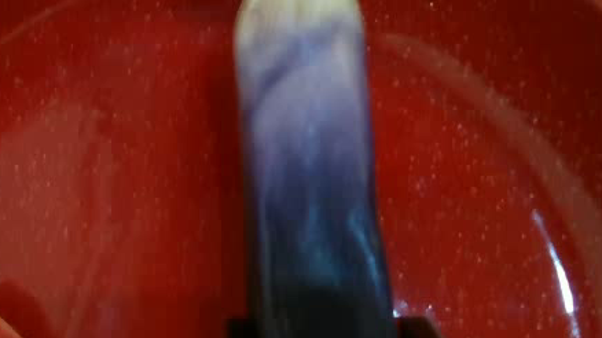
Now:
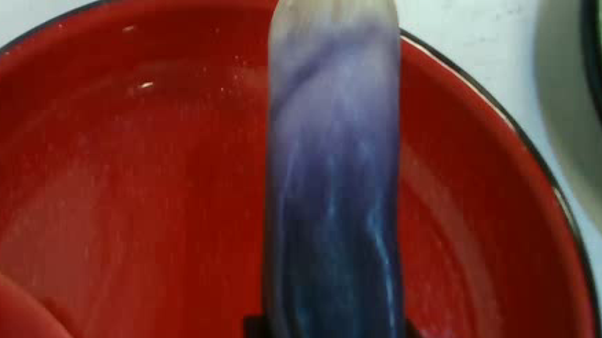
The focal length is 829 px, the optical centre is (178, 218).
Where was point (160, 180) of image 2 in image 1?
[170, 132]
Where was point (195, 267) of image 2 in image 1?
[219, 255]
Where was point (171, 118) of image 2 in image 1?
[187, 43]
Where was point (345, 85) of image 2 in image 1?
moved
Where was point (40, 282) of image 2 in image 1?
[3, 271]
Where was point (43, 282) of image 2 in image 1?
[7, 271]
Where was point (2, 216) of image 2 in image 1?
out of view
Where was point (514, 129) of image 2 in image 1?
out of view
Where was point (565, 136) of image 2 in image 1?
out of view
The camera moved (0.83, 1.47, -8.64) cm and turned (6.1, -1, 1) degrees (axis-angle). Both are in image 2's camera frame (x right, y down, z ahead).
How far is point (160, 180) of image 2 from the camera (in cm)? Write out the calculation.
Same point in image 1: (170, 132)
Lens distortion: small
Without the rotation = (170, 132) rotated by (-6.1, 1, -1) degrees = (184, 221)
Shift in y = 221 − 180 = 41 px
Pixels from centre = 221 − 218 = 3 px
Depth = (focal length × move down − pixels from centre × move ahead) / shift = (829 × 1.47 − 3 × (-8.64)) / 41 = (1218.63 − (-25.92)) / 41 = 1244.55 / 41 = 30.4 cm
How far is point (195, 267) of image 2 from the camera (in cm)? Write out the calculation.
Same point in image 1: (219, 255)
Lens distortion: small
Without the rotation = (219, 255) rotated by (-6.1, 1, -1) degrees = (235, 343)
Shift in y = 343 − 267 = 76 px
Pixels from centre = 343 − 218 = 125 px
Depth = (focal length × move down − pixels from centre × move ahead) / shift = (829 × 1.47 − 125 × (-8.64)) / 76 = (1218.63 − (-1080)) / 76 = 2298.63 / 76 = 30.2 cm
